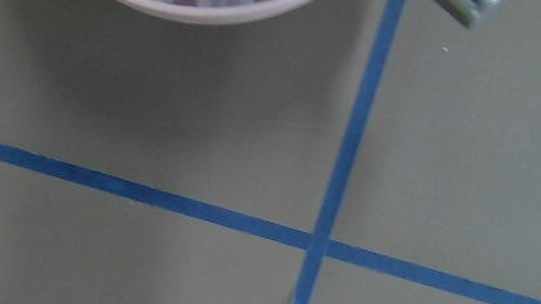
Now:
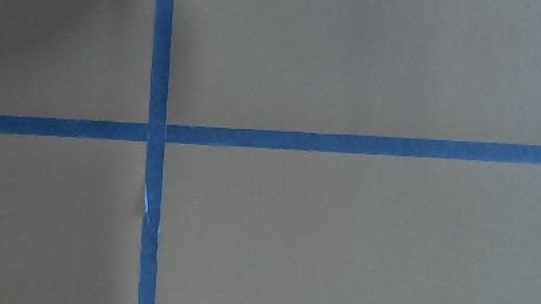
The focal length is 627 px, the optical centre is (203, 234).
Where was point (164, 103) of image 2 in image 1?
[332, 219]
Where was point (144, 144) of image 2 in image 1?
[304, 252]
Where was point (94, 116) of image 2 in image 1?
[262, 215]
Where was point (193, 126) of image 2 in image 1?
[353, 247]
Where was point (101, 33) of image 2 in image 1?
[288, 140]
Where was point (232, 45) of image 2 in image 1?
[409, 181]
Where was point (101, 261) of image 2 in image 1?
out of view
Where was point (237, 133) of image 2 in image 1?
[393, 264]
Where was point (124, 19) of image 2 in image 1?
[313, 132]
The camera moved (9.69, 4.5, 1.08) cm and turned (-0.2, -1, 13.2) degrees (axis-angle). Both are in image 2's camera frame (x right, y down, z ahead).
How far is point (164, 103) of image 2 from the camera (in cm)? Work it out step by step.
In image 1: (332, 219)
Lens distortion: small
Without the rotation = (332, 219) rotated by (0.2, 1, -13.2) degrees = (336, 186)
Disparity in x = 336 - 164 = 172 px
Pixels from centre = 336 - 203 = 133 px
Depth = (focal length * move right - pixels from centre * move ahead) / disparity = (627 * 9.69 - 133 * 1.08) / 172 = (6075.63 - 143.64) / 172 = 5931.99 / 172 = 34.5 cm
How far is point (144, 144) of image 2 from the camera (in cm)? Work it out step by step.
In image 1: (304, 252)
Lens distortion: small
Without the rotation = (304, 252) rotated by (0.2, 1, -13.2) degrees = (316, 225)
Disparity in x = 316 - 144 = 172 px
Pixels from centre = 316 - 203 = 113 px
Depth = (focal length * move right - pixels from centre * move ahead) / disparity = (627 * 9.69 - 113 * 1.08) / 172 = (6075.63 - 122.04) / 172 = 5953.59 / 172 = 34.6 cm
